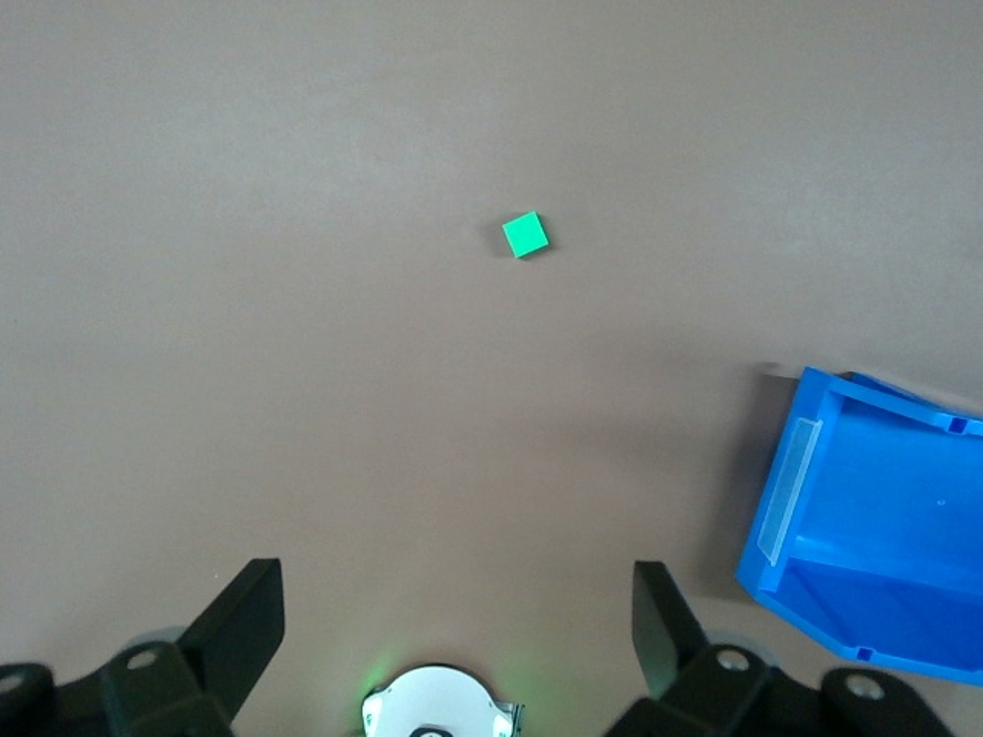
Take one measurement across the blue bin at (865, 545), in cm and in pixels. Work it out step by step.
Real size ≈ 24.3 cm
Opposite edges: (849, 657), (933, 405)
Apparent size = √((933 - 849)² + (657 - 405)²) = 266 px
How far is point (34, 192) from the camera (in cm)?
63.8
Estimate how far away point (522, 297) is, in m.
0.630
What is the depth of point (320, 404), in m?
0.670
